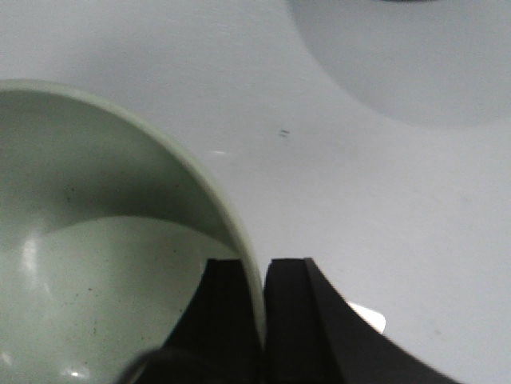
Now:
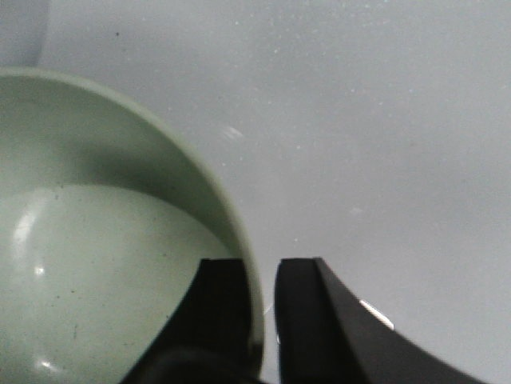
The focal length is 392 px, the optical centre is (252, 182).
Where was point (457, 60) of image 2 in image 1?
[94, 75]
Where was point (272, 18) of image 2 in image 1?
out of view
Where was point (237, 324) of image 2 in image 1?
on the gripper
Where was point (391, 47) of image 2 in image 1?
[57, 78]
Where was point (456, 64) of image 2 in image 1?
[94, 78]
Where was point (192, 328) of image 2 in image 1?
on the gripper
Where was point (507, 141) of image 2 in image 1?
[134, 112]
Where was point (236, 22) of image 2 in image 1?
out of view
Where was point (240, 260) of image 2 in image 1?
on the gripper
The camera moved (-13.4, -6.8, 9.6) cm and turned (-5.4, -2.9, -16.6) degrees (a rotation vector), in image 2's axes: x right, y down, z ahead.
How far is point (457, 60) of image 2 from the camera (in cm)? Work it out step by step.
Same point in image 1: (94, 75)
Lens distortion: small
Corrected for the turn = (94, 75) rotated by (5.4, 2.9, 16.6) degrees = (154, -2)
Shift in x = 154 − 457 = -303 px
Pixels from centre = 154 − 252 = -98 px
Depth = (focal length × move right − pixels from centre × move ahead) ÷ shift = (392 × (-13.4) − (-98) × 9.6) ÷ (-303) = (-5252.8 − (-940.8)) ÷ (-303) = -4312 ÷ (-303) = 14.2 cm
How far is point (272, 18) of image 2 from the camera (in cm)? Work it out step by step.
Same point in image 1: out of view, so can't triangulate
Depth by eye ≈ 15.2 cm
